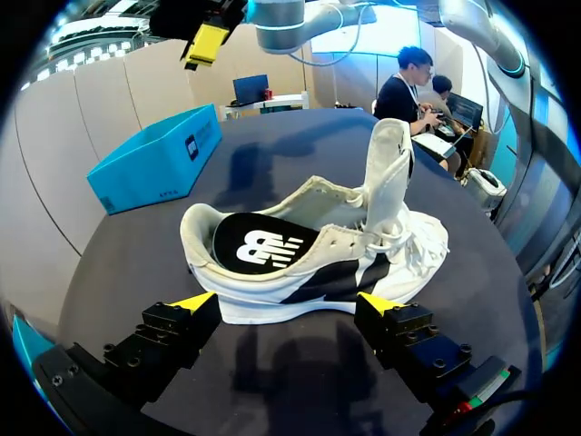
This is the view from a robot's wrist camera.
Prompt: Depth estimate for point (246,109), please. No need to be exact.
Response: approx. 1466 mm

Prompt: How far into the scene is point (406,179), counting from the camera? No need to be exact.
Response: approx. 96 mm

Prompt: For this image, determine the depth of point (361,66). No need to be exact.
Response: approx. 1422 mm

